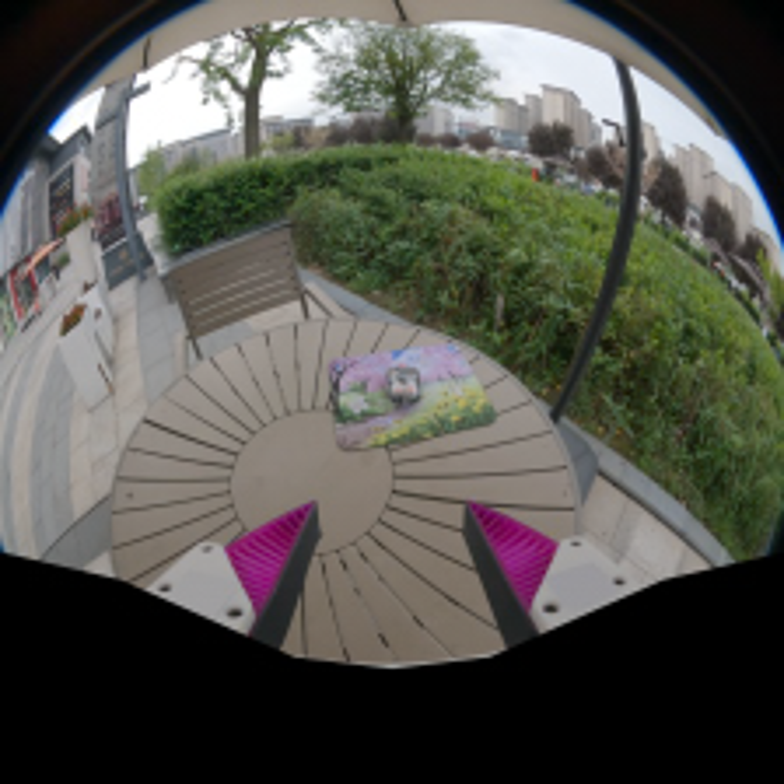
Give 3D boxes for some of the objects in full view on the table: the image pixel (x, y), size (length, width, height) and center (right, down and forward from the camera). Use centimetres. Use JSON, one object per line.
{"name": "colorful floral mouse pad", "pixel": [418, 393], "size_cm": [26.7, 21.4, 2.2], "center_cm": [2.6, -1.0, 54.4]}

